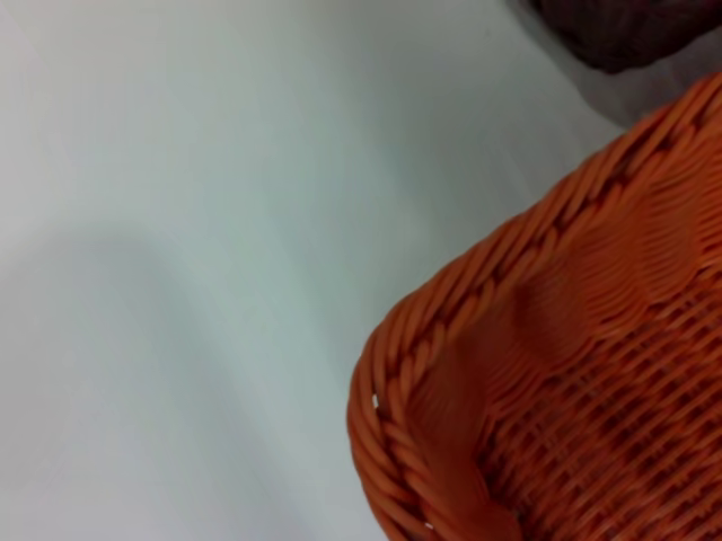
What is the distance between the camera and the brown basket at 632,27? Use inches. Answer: 9.1 in
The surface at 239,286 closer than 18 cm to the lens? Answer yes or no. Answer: No
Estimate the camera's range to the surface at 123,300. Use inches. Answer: 10.2 in
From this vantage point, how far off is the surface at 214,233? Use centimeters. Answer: 26.6 cm
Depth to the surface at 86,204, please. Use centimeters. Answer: 27.0 cm
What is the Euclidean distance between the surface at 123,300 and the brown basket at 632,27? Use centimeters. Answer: 20.6 cm
